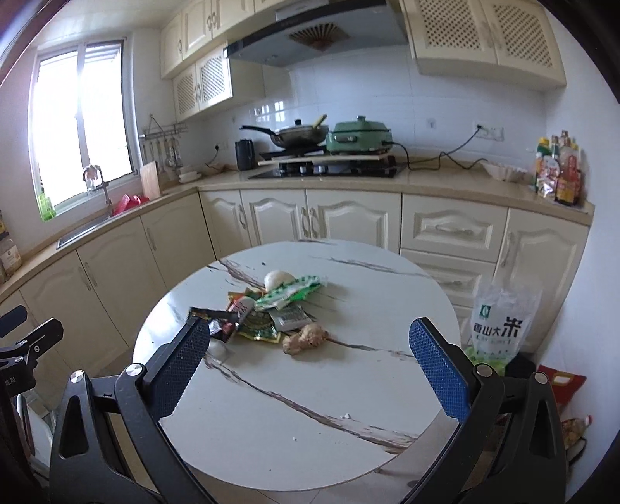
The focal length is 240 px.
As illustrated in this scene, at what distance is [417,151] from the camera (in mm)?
1188

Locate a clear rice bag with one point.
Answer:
(500,322)

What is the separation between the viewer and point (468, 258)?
0.76 metres

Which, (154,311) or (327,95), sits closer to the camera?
(154,311)

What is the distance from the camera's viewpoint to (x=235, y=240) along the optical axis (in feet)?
4.72

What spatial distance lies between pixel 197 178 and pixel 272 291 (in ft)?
5.70

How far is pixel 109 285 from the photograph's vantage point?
96.7cm

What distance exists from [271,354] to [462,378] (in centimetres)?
29.8

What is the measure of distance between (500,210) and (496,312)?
0.39 meters

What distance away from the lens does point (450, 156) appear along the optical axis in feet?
3.60

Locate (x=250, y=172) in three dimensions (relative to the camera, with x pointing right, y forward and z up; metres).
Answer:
(-0.387, 1.522, 0.515)

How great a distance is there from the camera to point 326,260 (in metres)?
0.55

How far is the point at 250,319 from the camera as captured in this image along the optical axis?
371mm

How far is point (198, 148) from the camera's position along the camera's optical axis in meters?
1.89

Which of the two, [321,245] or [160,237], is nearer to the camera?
[321,245]

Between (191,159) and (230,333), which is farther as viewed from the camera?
(191,159)

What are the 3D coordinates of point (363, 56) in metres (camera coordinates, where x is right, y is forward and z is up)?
(0.330, 1.056, 1.152)

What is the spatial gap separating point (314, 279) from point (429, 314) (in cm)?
22.3

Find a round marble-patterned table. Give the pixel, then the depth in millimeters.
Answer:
(349, 388), 255 millimeters
